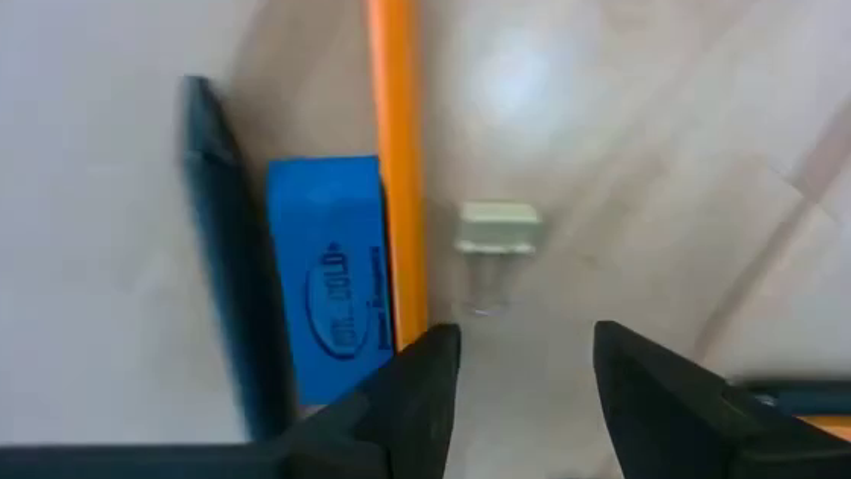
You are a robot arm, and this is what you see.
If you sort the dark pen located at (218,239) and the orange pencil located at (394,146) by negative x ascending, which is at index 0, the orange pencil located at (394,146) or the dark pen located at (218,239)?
the orange pencil
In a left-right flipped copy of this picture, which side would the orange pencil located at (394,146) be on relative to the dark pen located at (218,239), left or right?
left
